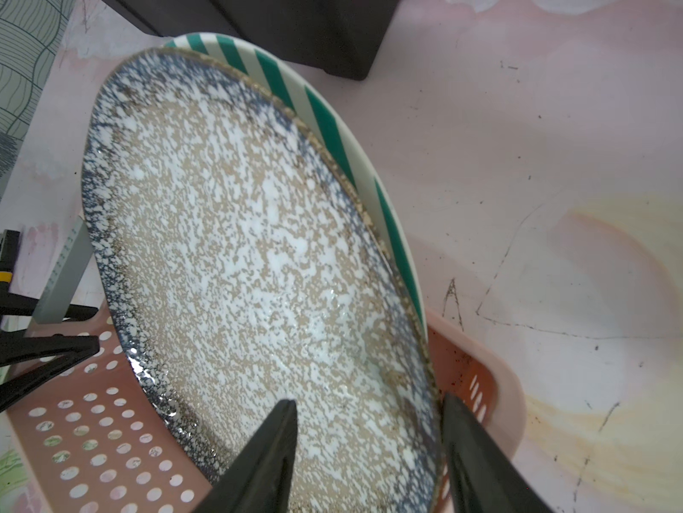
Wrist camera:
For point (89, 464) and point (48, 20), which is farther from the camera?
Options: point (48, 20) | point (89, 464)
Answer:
point (48, 20)
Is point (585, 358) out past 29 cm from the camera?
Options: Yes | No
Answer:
No
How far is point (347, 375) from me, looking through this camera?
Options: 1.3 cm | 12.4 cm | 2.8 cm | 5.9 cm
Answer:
12.4 cm
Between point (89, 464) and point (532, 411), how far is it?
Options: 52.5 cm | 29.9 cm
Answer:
29.9 cm
